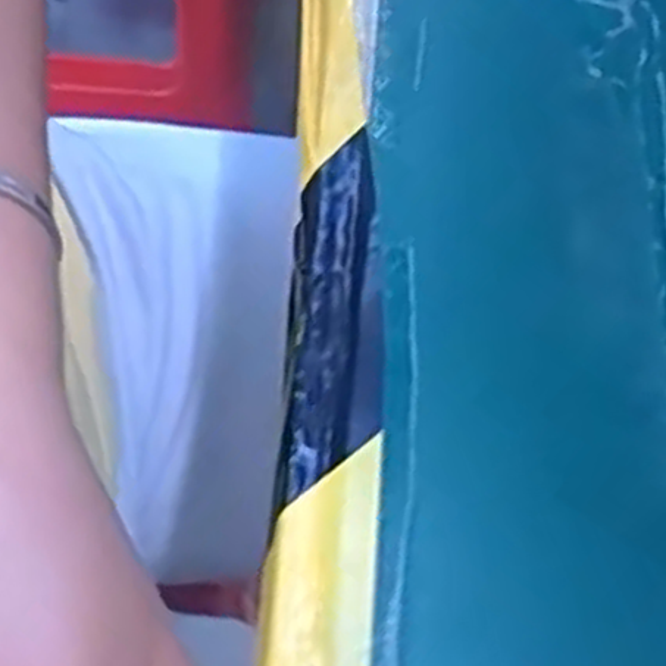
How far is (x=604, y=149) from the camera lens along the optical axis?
26.9cm

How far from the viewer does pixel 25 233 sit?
0.806ft

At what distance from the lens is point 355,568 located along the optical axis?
0.213 metres

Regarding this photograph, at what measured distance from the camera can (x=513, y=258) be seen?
0.857ft

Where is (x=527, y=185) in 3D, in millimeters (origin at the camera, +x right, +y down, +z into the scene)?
(44, -34, 261)

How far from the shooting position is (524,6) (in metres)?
0.292

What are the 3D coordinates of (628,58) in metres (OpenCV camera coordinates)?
(0.073, -0.069, 0.284)

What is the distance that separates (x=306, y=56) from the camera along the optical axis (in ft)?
0.908

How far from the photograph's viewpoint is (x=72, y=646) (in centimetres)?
19.3

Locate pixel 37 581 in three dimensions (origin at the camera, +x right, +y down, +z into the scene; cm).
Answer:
(-5.2, 4.3, 19.6)

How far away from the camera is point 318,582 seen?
0.697ft

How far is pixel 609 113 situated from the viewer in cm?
27.6
